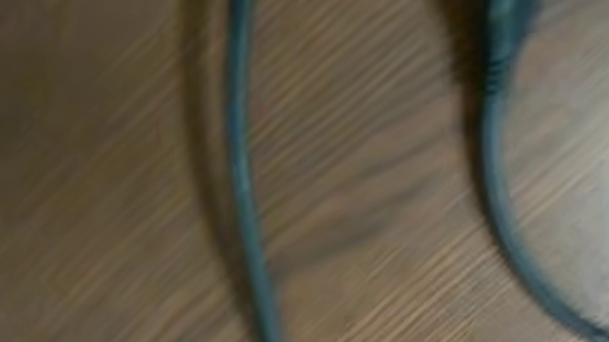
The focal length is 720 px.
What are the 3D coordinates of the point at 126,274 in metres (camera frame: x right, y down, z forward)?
(-0.049, 0.030, 0.215)

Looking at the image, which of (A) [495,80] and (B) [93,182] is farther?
(B) [93,182]

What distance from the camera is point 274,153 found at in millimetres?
207

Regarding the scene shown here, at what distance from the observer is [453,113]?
0.664 feet

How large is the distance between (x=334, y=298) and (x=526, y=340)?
6.1cm

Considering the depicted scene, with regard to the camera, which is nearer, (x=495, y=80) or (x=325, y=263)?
(x=495, y=80)

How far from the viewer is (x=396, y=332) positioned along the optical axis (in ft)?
0.703

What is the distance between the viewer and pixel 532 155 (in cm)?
20.3

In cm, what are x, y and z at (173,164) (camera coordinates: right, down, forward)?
(-3.5, -0.1, 20.9)

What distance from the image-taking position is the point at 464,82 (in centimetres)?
20.1

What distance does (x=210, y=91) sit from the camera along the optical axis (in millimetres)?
205

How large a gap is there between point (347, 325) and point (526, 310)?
5.5 centimetres

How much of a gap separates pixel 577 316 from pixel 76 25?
6.50 inches

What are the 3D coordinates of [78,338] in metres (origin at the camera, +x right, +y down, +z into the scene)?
(-0.064, 0.049, 0.219)

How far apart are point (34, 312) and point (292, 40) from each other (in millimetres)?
107

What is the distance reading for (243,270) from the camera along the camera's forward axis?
213 mm

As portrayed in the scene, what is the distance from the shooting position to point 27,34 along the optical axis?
0.675 ft

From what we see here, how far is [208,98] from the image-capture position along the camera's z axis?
20.6 centimetres

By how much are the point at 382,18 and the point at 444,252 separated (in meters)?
0.070

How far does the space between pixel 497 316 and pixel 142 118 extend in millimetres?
118
